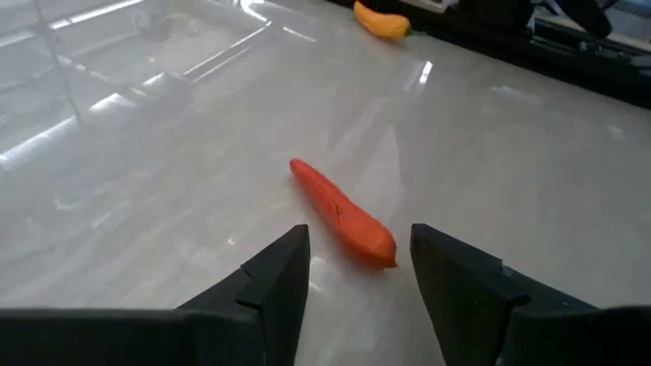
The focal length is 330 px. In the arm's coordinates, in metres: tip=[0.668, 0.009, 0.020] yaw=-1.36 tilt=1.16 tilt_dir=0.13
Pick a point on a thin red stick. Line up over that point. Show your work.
Thin red stick: pixel (341, 215)
Going straight down, the gripper lands at: (358, 243)
Error right in the image: about -0.007 m
Error up in the image: about 0.010 m
Image right, in the arm's axes = (cos(yaw), sin(yaw)) = (cos(-1.36), sin(-1.36)) = (0.209, -0.978)
Image up, in the arm's axes = (-sin(yaw), cos(yaw)) = (0.978, 0.209)
Move = error right * image right + error up * image up = -0.007 * (0.209, -0.978) + 0.010 * (0.978, 0.209) = (0.008, 0.009) m
Goal = tip + move = (0.668, 0.009) + (0.008, 0.009) = (0.676, 0.018) m
Length of the move = sqrt(0.008^2 + 0.009^2) = 0.012 m
Lined up to begin with (within 0.02 m)? 0.012 < 0.02, so yes
